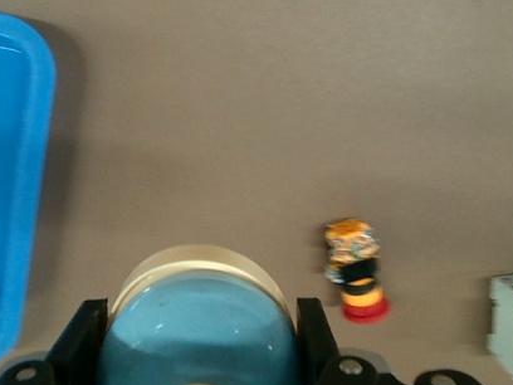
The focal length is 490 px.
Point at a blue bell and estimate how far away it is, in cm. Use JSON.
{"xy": [199, 349], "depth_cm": 12.6}
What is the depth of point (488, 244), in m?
0.411
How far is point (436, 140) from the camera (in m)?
0.385
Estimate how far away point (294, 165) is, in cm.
38.1
